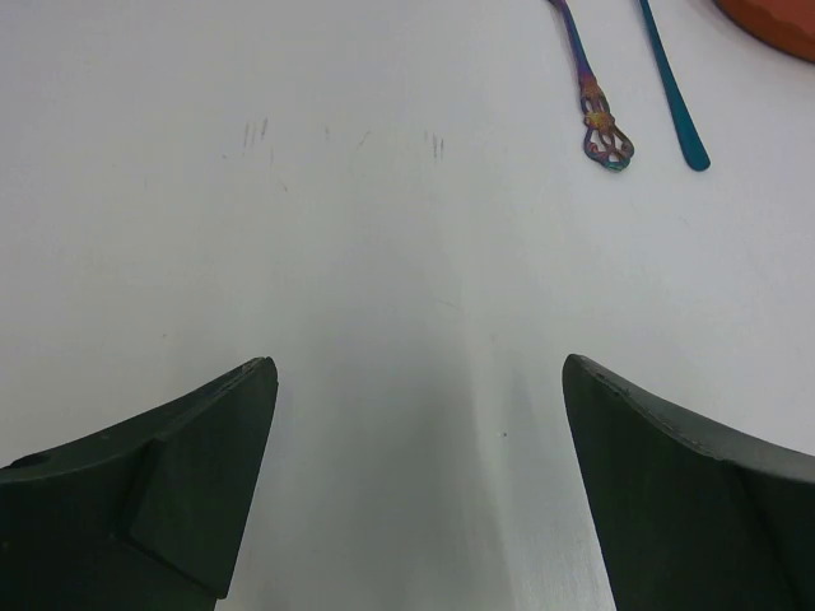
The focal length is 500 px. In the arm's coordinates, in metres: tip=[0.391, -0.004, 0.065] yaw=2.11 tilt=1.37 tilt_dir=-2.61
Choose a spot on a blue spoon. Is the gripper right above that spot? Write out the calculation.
Blue spoon: pixel (694, 153)
Spot straight below the gripper: (413, 415)
Offset right in the picture ≈ 0.144 m
Offset up in the picture ≈ 0.138 m
Picture right, in the arm's axes = (cos(yaw), sin(yaw)) = (cos(2.11), sin(2.11)) = (-0.513, 0.858)
Picture up, in the arm's axes = (-sin(yaw), cos(yaw)) = (-0.858, -0.513)
Move = offset right · picture right + offset up · picture up = 0.144 · (-0.513, 0.858) + 0.138 · (-0.858, -0.513) = (-0.192, 0.053) m
New position = tip + move = (0.391, -0.004) + (-0.192, 0.053) = (0.199, 0.049) m
Distance to move = √((-0.192)² + 0.053²) = 0.199 m
Lined up (within 0.02 m)? 0.199 ≥ 0.02, so no
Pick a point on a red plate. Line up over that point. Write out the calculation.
Red plate: pixel (782, 24)
Spot straight below the gripper: (413, 415)
Offset right in the picture ≈ 0.224 m
Offset up in the picture ≈ 0.241 m
Picture right, in the arm's axes = (cos(yaw), sin(yaw)) = (cos(2.11), sin(2.11)) = (-0.513, 0.858)
Picture up, in the arm's axes = (-sin(yaw), cos(yaw)) = (-0.858, -0.513)
Move = offset right · picture right + offset up · picture up = 0.224 · (-0.513, 0.858) + 0.241 · (-0.858, -0.513) = (-0.322, 0.069) m
New position = tip + move = (0.391, -0.004) + (-0.322, 0.069) = (0.069, 0.065) m
Distance to move = √((-0.322)² + 0.069²) = 0.329 m
Lined up already (within 0.02 m)? 0.329 ≥ 0.02, so no
